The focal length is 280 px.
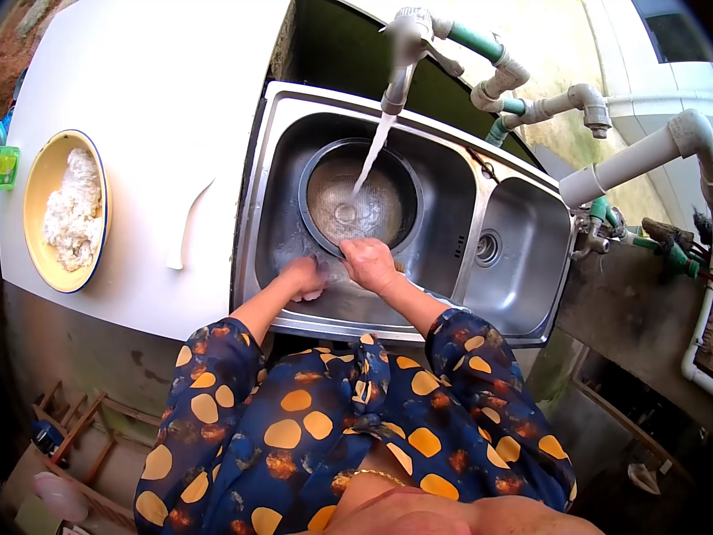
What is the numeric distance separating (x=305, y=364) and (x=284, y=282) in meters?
0.173

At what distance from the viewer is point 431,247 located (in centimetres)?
63.3

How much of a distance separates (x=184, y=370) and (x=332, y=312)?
14.72 inches

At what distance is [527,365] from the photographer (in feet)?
5.133

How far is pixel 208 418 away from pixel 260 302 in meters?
0.214

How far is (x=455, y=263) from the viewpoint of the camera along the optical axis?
21.25 inches

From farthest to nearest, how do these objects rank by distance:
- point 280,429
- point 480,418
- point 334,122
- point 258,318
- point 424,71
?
point 334,122, point 424,71, point 258,318, point 480,418, point 280,429

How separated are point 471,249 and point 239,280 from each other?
43.9cm

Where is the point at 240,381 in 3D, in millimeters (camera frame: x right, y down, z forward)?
(-135, 134, 282)

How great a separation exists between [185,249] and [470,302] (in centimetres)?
71.6

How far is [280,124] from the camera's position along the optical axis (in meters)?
0.390

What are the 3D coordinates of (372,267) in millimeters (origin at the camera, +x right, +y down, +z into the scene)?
(26, 1, 431)

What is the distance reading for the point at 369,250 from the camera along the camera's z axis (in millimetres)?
432

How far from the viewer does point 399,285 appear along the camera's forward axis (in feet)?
1.402

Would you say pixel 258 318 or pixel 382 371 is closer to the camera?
pixel 382 371

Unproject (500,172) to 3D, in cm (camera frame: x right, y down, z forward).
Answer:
(30.0, -19.3, 48.7)

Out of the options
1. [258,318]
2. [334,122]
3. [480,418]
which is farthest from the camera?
[334,122]

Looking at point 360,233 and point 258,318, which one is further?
point 360,233

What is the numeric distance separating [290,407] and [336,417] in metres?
0.044

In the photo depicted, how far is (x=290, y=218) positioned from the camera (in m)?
0.602

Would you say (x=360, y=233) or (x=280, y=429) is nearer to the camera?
(x=280, y=429)

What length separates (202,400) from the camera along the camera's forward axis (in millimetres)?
199

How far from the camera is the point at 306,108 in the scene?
15.26 inches
